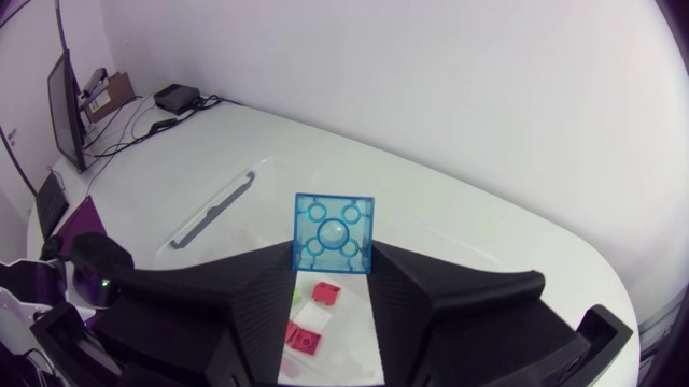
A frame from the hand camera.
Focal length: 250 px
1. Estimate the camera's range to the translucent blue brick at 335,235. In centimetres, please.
around 9.5 centimetres
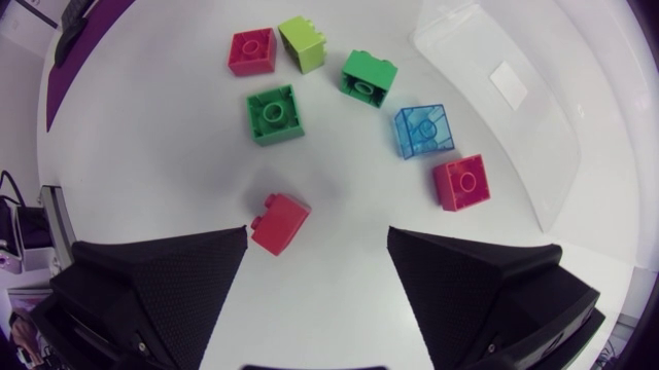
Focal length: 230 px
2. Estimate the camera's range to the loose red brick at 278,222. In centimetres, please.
around 12.6 centimetres
